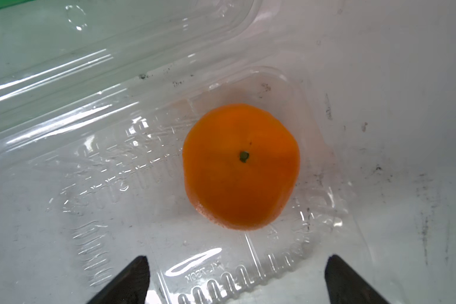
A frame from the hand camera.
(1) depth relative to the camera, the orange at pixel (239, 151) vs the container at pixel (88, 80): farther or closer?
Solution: Closer
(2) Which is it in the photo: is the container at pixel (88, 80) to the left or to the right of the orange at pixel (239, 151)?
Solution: Left
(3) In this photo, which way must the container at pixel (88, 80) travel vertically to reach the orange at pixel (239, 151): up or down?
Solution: Down
